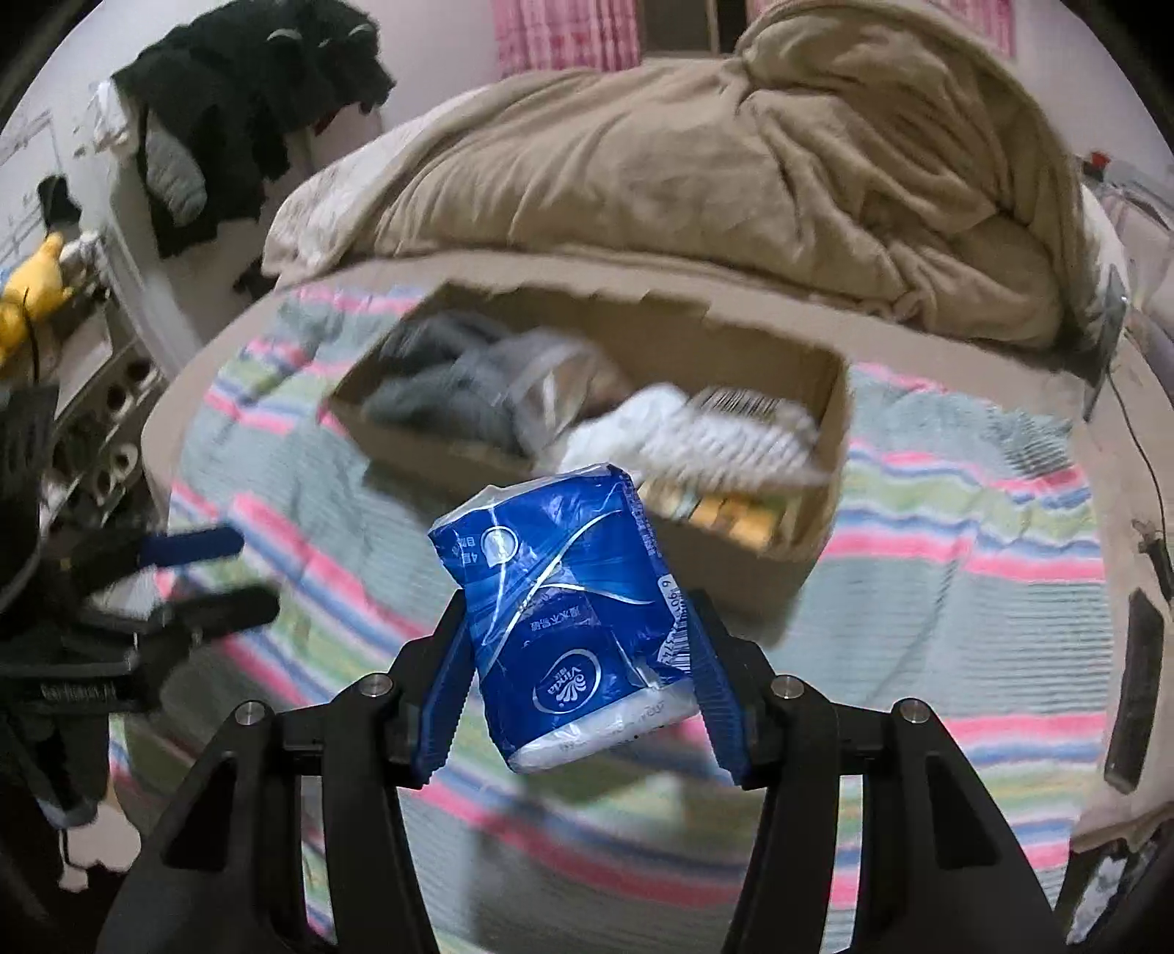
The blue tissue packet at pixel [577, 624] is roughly 5.1cm across.
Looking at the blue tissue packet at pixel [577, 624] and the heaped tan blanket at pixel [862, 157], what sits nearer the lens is the blue tissue packet.
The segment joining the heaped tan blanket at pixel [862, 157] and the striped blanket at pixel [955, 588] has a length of 40.3cm.
